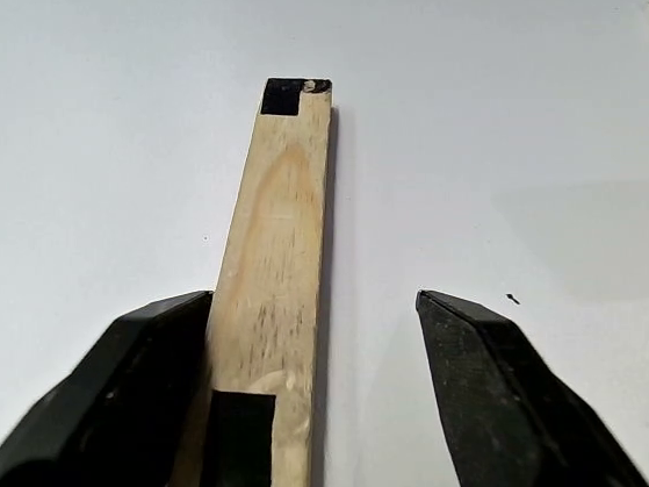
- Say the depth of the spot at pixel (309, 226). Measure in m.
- 0.103 m
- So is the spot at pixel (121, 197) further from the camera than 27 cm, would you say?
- no
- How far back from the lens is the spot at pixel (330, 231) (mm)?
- 124 mm
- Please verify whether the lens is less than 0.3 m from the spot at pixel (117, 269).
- yes
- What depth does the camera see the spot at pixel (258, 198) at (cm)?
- 10.9 cm
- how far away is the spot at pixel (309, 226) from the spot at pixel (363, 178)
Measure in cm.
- 4.2 cm
